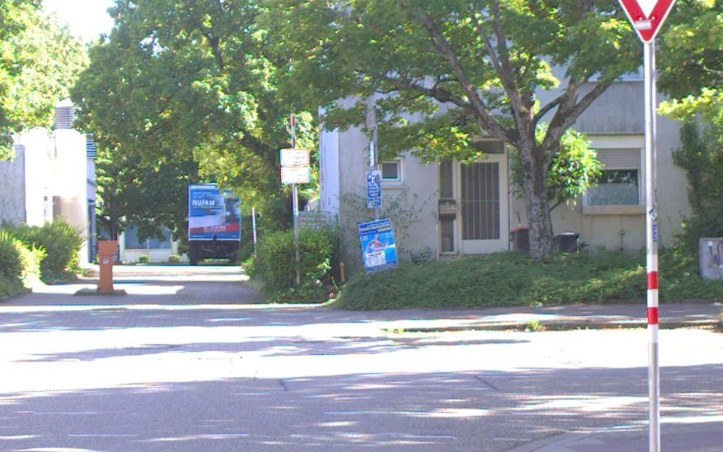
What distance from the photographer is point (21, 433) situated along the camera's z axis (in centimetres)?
1837

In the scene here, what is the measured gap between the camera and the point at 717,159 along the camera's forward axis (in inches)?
2052

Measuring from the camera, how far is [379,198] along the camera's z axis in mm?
51893

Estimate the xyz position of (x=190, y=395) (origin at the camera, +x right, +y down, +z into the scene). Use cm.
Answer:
(-148, 147, 2190)

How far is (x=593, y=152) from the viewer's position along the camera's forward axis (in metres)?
50.8

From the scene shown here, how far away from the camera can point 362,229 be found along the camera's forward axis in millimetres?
51946

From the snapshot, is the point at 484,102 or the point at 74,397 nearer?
the point at 74,397

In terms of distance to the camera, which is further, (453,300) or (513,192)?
(513,192)

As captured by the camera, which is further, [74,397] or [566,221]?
[566,221]

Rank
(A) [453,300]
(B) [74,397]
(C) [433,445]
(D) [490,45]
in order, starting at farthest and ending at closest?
(D) [490,45] > (A) [453,300] > (B) [74,397] > (C) [433,445]

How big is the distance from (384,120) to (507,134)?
2615 mm

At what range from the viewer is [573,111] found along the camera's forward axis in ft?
171

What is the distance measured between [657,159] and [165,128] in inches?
1128

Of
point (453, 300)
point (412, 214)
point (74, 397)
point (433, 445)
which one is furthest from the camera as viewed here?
point (412, 214)

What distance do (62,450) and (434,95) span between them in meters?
30.1

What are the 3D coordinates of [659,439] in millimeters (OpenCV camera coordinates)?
(2099, 1500, 17877)

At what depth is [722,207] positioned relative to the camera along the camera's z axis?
172ft

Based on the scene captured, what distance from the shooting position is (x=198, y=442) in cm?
1757

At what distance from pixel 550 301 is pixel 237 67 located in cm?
3122

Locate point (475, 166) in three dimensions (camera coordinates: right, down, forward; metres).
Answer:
(2.35, -1.23, 52.33)

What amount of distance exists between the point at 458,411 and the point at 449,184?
31.7 metres

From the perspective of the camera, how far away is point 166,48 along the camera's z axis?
7401cm

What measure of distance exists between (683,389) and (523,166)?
97.5ft
